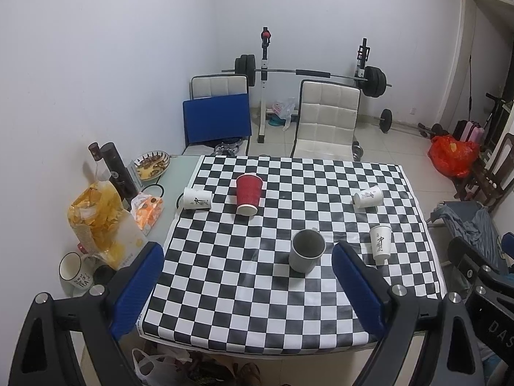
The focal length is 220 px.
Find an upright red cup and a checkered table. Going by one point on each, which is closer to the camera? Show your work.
Upright red cup: at (249, 194), depth ≈ 68.7 cm
Checkered table: at (245, 282), depth ≈ 54.9 cm
Depths: 54.9 < 68.7
Closer to the camera: checkered table
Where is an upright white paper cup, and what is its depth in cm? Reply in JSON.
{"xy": [381, 243], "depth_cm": 54.1}
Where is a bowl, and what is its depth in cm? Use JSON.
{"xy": [152, 165], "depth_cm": 88.6}
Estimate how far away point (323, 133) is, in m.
1.465
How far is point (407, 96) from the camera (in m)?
2.206
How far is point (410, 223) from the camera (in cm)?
63.6
